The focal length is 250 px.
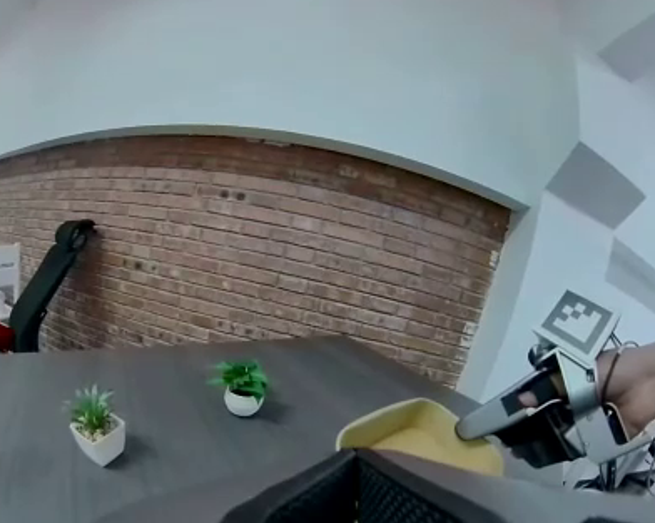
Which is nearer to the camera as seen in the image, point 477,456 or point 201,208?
point 477,456

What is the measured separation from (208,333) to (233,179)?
25.46 inches

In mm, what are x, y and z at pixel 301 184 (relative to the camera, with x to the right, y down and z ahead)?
(-100, -298, 992)

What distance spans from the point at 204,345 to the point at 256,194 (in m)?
0.628

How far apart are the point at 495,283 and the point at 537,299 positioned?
19.3 centimetres

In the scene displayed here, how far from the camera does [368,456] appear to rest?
0.263 ft

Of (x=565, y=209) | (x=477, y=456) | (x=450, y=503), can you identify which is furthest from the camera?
(x=565, y=209)

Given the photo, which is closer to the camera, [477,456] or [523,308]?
[477,456]

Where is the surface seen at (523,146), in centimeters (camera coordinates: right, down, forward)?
(71.3, -47.6, 79.3)

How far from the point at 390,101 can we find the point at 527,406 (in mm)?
966

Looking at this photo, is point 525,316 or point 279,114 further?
point 279,114

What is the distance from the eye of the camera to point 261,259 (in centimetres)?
99.9

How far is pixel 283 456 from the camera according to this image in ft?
0.907

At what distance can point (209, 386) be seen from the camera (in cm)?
41.4

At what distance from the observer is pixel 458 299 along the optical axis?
36.75 inches

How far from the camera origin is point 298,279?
3.235ft

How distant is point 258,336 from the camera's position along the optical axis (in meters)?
0.994

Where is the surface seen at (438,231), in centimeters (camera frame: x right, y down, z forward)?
(42.8, -13.0, 94.6)

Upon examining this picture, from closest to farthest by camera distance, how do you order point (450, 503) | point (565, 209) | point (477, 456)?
point (450, 503)
point (477, 456)
point (565, 209)

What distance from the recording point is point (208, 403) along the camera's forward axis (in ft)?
1.191

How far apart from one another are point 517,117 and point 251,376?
1.202m

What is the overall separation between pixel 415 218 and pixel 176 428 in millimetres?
961

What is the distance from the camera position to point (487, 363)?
2.538ft
